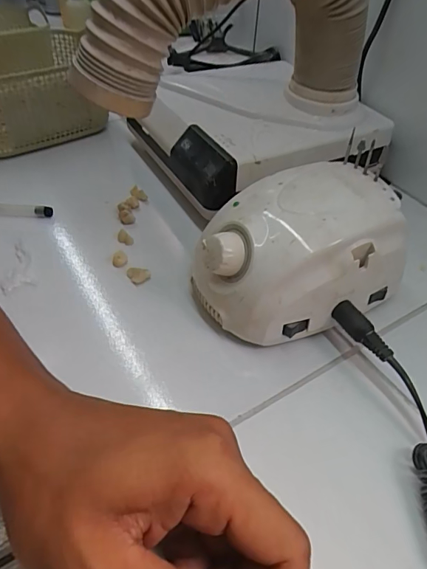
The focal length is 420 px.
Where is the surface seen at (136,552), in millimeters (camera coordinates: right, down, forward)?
(-27, 96, 157)

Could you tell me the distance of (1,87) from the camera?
403 millimetres

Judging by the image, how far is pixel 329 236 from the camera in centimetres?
26.3

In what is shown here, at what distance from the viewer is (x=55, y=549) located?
0.156 metres

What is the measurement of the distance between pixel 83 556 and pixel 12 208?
316 millimetres

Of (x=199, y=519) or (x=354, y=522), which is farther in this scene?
(x=354, y=522)

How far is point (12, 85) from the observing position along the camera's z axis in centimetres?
40.7

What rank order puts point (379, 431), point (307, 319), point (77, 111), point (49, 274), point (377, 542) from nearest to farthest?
1. point (377, 542)
2. point (379, 431)
3. point (307, 319)
4. point (49, 274)
5. point (77, 111)

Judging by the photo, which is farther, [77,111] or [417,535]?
[77,111]

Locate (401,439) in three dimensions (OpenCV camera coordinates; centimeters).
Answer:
(11.2, 9.2, 25.1)

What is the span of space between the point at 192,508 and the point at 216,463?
0.063 ft

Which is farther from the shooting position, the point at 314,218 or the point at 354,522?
the point at 314,218

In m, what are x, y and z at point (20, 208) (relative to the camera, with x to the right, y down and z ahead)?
(-0.173, -0.069, 0.387)

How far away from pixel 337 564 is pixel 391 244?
0.615 ft

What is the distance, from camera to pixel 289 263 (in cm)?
26.0

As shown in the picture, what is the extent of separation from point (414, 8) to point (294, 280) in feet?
1.030

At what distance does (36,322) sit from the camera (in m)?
0.335

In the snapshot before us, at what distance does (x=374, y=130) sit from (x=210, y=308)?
0.826ft

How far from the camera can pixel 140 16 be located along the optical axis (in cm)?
28.4

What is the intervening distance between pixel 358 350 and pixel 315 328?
37 millimetres

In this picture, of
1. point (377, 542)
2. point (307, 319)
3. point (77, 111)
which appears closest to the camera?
point (377, 542)

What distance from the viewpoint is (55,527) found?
0.518ft

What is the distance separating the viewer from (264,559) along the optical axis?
0.162 m
